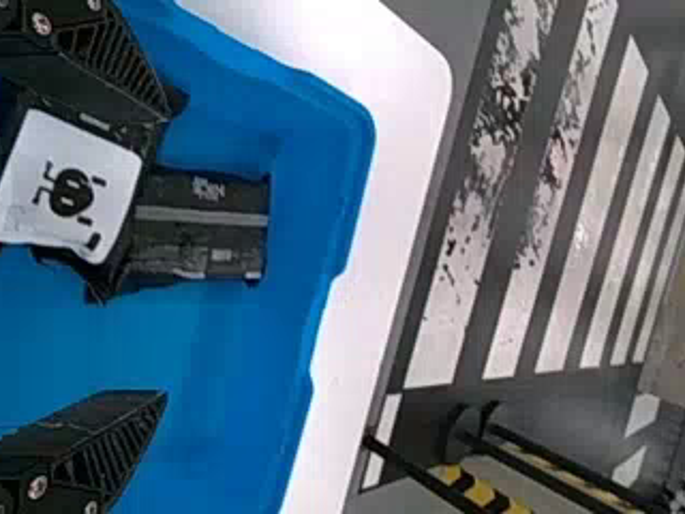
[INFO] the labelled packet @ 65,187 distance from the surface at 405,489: 7.5 ft
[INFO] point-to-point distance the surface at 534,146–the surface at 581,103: 1.9 ft
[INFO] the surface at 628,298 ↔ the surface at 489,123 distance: 10.5 ft
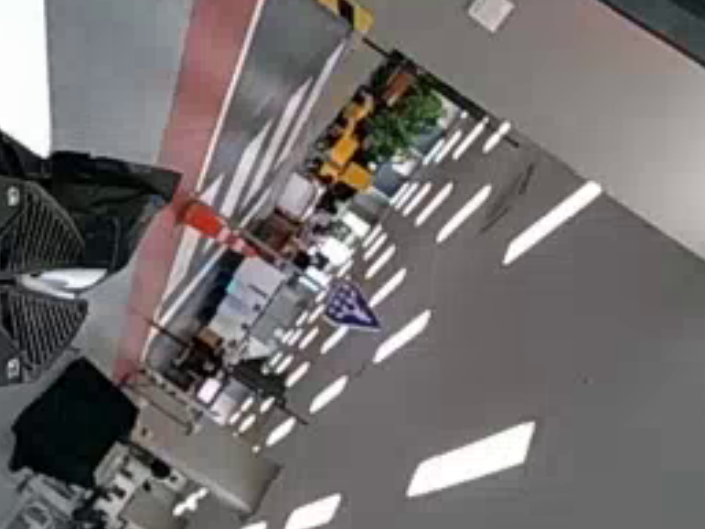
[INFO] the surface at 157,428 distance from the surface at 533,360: 16.8 ft
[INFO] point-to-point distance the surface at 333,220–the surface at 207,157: 17.5 ft
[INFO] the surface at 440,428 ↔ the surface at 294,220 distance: 19.1 ft
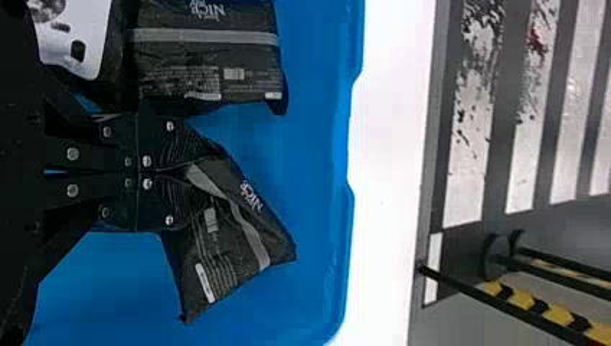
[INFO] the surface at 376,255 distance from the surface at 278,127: 0.7 ft
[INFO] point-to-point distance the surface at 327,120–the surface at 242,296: 0.5 ft
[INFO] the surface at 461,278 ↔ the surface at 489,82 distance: 4.0 ft
